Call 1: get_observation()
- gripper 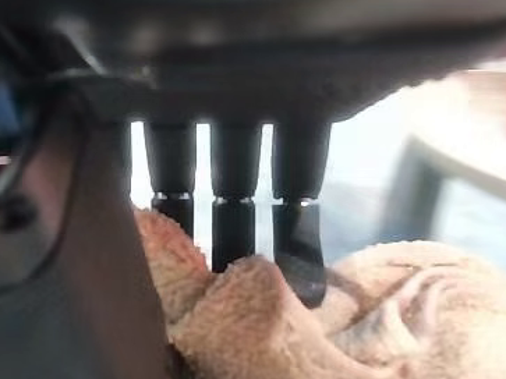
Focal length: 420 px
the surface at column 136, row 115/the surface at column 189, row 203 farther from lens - The surface at column 189, row 203
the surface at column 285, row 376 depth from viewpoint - 9.5 centimeters
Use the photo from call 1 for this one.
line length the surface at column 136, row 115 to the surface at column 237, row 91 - 2.0 centimeters
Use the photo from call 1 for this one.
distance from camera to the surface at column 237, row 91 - 6.7 centimeters
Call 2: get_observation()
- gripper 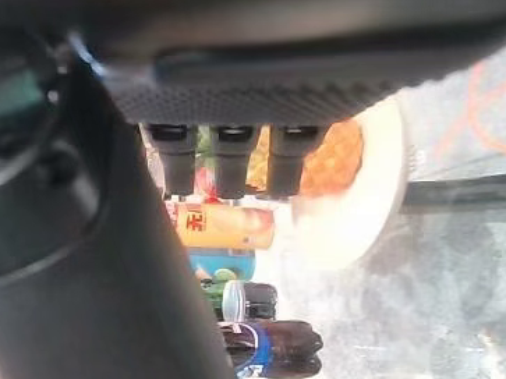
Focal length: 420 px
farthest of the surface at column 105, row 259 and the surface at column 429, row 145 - The surface at column 429, row 145
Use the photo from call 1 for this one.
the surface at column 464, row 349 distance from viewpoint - 12.1 centimeters
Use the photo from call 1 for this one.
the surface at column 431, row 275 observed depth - 13.6 centimeters
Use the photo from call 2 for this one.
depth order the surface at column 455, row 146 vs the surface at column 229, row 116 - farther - The surface at column 455, row 146
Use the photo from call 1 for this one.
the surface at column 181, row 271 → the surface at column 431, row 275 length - 7.9 centimeters
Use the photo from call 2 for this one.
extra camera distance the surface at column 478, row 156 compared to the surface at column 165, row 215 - 28.9 centimeters
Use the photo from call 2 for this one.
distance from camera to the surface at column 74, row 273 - 5.3 centimeters
